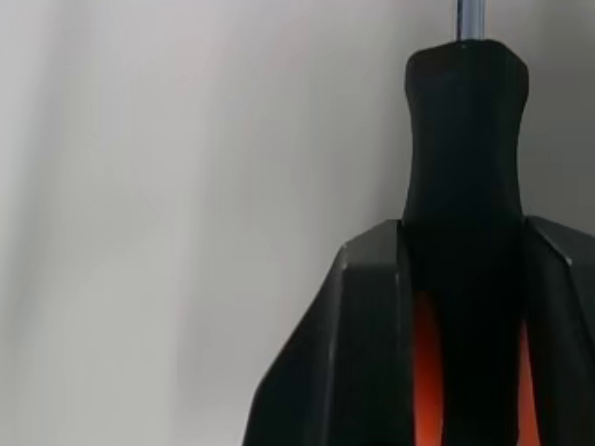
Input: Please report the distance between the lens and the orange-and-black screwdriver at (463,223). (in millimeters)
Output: 91
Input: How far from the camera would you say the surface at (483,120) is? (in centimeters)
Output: 9.5
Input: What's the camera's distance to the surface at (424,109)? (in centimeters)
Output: 10.0
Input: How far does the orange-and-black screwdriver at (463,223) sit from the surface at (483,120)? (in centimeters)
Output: 1.5
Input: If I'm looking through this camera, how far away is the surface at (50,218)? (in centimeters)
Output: 13.1
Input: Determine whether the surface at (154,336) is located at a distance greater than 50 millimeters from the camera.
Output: Yep.
